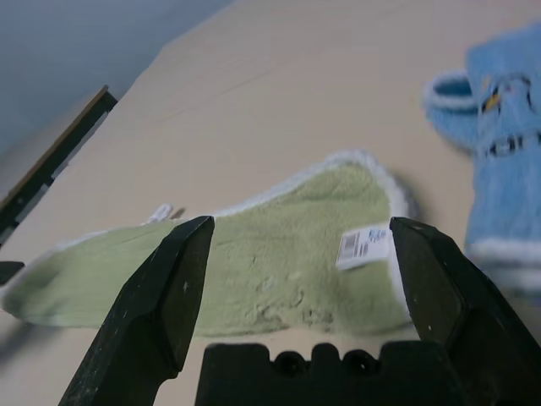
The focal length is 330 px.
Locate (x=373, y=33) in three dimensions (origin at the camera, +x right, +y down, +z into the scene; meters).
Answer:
(0.124, -0.197, 0.385)

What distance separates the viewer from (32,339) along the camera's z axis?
345 millimetres

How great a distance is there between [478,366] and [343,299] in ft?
0.366

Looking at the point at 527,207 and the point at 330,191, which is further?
the point at 330,191

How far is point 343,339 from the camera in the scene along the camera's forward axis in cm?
17.6

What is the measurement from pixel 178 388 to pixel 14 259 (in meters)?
0.482

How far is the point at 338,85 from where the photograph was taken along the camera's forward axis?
350 mm

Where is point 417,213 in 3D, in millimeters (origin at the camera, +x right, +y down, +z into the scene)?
(92, 7, 202)

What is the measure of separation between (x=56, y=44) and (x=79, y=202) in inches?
63.94

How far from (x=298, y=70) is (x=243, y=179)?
19.1cm

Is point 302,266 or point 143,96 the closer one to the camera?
point 302,266

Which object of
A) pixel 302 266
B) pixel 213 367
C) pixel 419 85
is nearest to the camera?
pixel 213 367

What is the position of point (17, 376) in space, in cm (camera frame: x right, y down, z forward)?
(-23.9, 16.7, 31.5)

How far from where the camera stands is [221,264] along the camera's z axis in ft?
0.807

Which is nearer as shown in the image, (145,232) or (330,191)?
(330,191)

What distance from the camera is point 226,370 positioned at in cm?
6.1

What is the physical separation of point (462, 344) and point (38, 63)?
2352 millimetres

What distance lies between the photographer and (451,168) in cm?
21.1

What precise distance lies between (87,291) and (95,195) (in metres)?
0.239

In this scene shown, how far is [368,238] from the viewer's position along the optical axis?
0.194 m

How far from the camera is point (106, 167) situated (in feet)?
1.980

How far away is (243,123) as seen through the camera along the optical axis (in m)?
0.411

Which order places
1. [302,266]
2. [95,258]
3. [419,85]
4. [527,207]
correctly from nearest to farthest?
[527,207] → [302,266] → [419,85] → [95,258]
